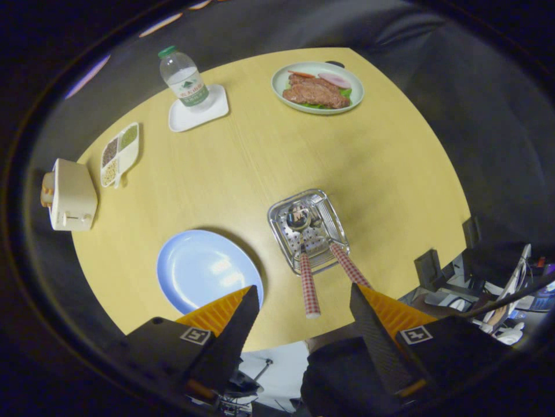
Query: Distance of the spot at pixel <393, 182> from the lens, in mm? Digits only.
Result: 317
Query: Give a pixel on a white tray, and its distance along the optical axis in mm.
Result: <182, 120>, 344 millimeters
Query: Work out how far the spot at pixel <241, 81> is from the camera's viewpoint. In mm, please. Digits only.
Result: 358
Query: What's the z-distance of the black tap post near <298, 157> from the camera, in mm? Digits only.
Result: no black tap post in this image
